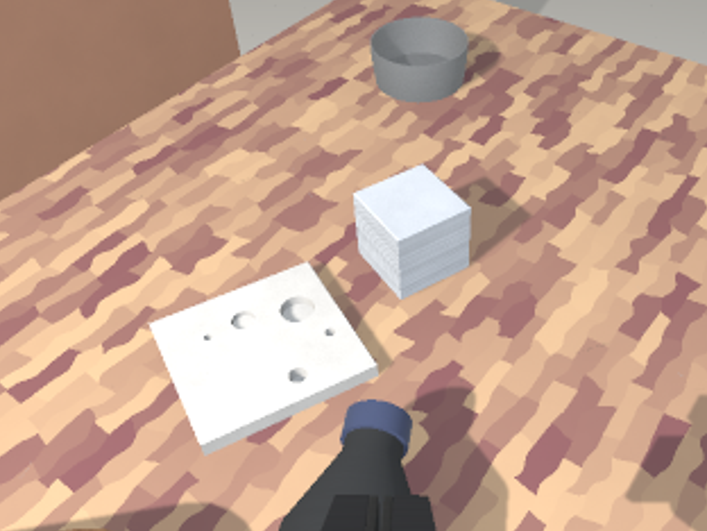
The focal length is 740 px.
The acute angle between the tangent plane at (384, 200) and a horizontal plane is 1°.
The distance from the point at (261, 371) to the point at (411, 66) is 0.264 m.
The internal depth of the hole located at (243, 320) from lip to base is 0.004 m.
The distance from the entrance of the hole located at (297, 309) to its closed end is 0.006 m.
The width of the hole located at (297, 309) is 0.019 m.
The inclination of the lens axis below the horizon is 45°.
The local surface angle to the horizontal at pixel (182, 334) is 0°.
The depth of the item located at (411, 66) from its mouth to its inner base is 0.029 m.
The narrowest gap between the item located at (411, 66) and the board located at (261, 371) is 0.184 m.
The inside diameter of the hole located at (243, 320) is 0.013 m.
